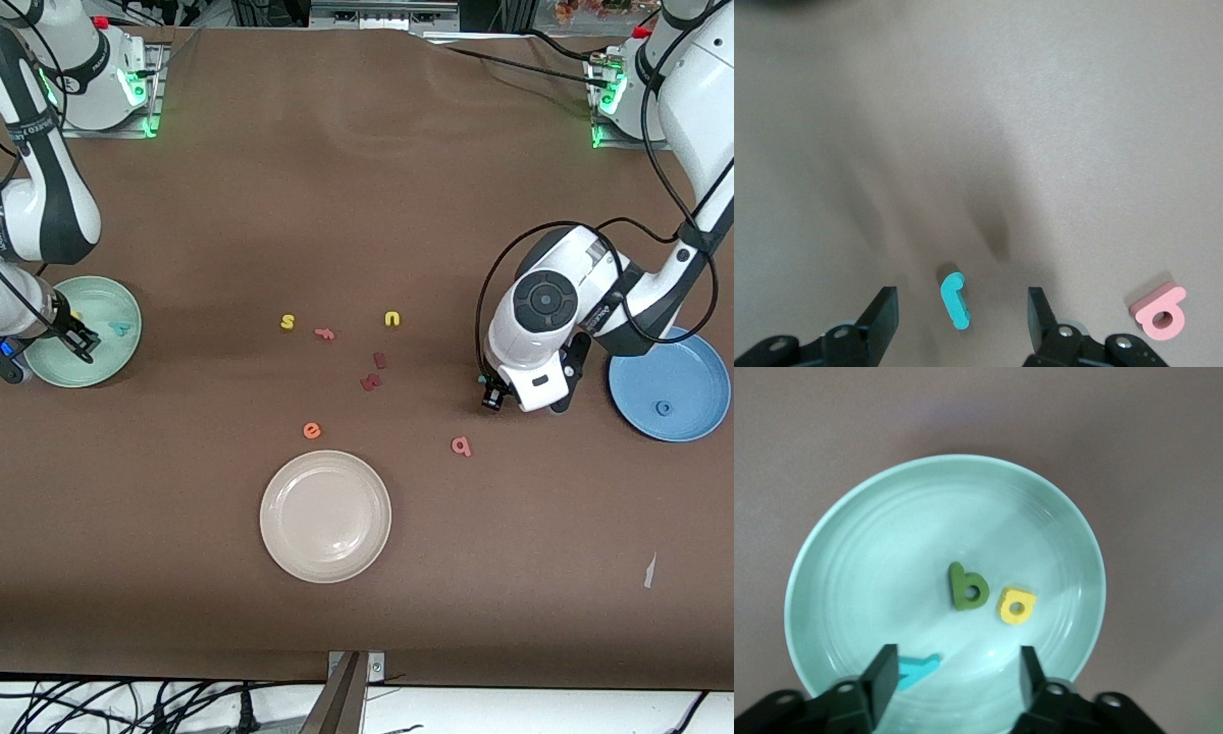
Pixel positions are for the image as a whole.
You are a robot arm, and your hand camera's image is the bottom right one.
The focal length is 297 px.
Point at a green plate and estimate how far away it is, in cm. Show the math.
Pixel: (871, 558)
Edge pixels: (786, 594), (1105, 594)
Apparent span = 1105 − 786 = 319 px
True span ≈ 19.4 cm
Distance from the camera = focal length × true span / apparent span = 297 × 19.4 / 319 = 18.1 cm
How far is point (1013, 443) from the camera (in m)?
0.187
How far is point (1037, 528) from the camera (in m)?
0.198
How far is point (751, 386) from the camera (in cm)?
15.2
